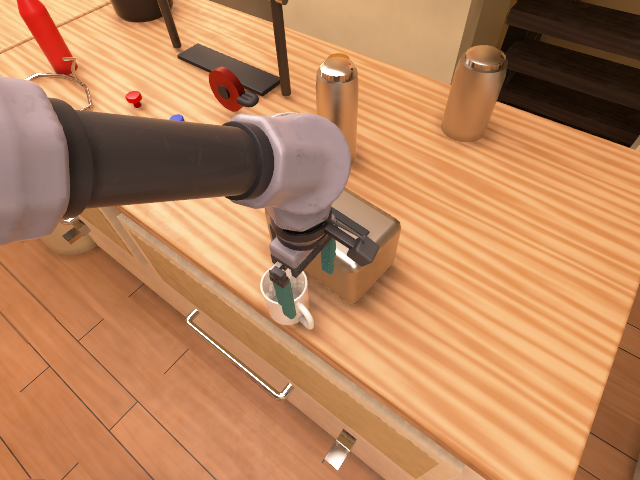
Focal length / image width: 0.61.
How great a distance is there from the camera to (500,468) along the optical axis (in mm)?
567

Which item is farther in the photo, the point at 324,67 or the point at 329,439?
the point at 329,439

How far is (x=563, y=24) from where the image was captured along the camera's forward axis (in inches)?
50.92

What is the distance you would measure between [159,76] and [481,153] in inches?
37.42

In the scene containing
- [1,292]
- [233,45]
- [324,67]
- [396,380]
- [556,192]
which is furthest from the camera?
[1,292]

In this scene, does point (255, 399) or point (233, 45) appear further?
point (255, 399)

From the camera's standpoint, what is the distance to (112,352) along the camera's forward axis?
165.2 cm

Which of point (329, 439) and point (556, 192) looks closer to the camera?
point (556, 192)

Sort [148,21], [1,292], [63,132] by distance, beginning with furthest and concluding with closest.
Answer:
1. [1,292]
2. [148,21]
3. [63,132]

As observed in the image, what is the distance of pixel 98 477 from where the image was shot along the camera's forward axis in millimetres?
1385

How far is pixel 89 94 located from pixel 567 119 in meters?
1.843

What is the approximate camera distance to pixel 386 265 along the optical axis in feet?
2.402

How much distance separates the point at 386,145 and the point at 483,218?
0.979 ft

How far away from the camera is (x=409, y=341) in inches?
26.89

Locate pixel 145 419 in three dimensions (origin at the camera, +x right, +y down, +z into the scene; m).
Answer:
(-0.655, 0.674, 1.492)

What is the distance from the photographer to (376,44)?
1734mm

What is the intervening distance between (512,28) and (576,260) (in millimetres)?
1296

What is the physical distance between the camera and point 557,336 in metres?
0.679

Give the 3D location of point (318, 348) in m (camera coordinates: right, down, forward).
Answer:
(-0.003, 0.187, 0.685)

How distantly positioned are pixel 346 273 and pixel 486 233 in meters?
0.352

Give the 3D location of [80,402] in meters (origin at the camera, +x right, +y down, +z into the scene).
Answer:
(-0.926, 0.628, 1.537)

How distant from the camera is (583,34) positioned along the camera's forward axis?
1.278 meters

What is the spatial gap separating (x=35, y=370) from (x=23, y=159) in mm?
1872
